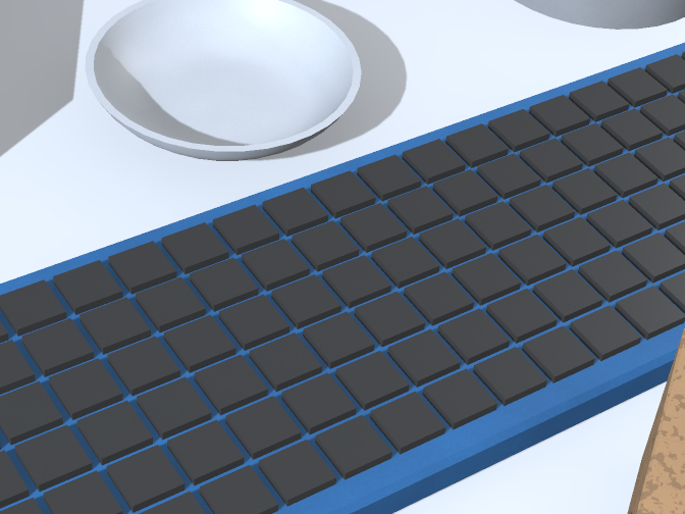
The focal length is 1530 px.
Looking through the camera, the keyboard at (384, 308) is about 48 centimeters away.
The scene depth at the point at (279, 310) is 48 centimeters.
The distance from the camera to the bowl at (223, 75) is 59 centimeters.
